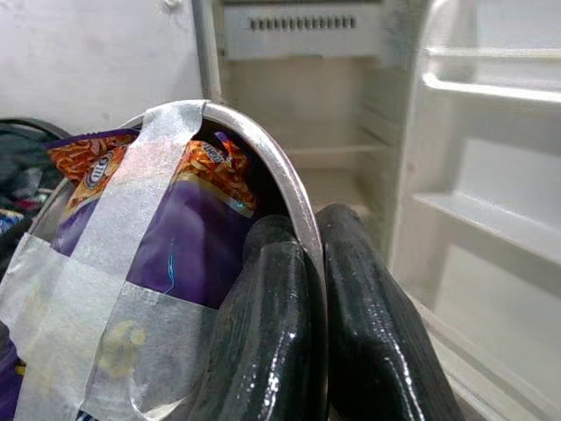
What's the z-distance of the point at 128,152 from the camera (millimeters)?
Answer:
123 mm.
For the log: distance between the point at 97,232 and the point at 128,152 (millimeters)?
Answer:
30 mm.
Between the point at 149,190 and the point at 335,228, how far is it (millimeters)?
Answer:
60 mm.
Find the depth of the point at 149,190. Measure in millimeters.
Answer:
109 mm.
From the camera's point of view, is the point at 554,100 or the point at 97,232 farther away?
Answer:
The point at 554,100.
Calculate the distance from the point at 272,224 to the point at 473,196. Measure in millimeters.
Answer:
566 mm.
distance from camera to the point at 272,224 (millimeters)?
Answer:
97 mm.
